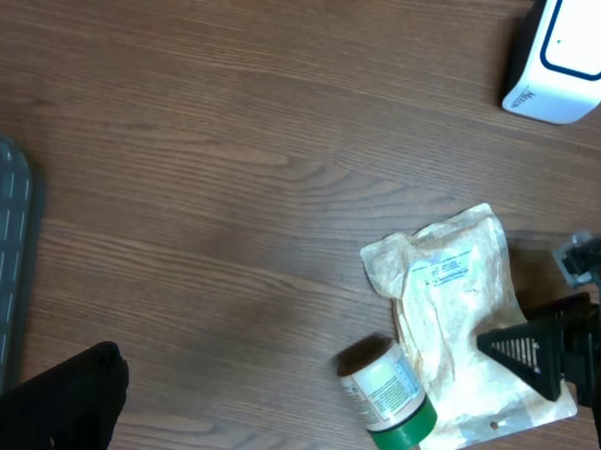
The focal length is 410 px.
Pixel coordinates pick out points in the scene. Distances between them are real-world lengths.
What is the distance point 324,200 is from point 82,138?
0.263 m

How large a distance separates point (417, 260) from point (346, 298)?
85mm

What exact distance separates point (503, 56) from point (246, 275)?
0.384 metres

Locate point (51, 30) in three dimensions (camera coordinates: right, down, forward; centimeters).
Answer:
(-26.4, -20.8, 45.9)

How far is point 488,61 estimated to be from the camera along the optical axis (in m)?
0.450

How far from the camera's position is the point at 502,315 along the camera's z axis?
0.398 meters

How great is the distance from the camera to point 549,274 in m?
0.425

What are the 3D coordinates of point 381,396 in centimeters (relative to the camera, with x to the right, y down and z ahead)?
(7.2, 15.2, 35.3)

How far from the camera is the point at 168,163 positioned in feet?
1.453

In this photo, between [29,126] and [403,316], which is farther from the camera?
[29,126]

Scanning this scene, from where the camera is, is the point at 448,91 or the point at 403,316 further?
the point at 448,91

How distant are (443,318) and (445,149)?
185 mm

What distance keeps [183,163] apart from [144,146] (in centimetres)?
4.4

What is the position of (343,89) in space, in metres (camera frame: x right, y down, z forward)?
(0.049, -0.151, 0.449)

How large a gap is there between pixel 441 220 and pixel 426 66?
6.97 inches

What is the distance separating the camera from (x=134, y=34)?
458mm

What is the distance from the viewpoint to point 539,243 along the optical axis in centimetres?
42.9

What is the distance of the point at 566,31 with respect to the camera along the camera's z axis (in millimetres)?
375

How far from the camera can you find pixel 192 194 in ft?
1.442

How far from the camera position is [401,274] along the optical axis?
1.374 feet

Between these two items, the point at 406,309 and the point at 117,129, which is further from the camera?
the point at 117,129
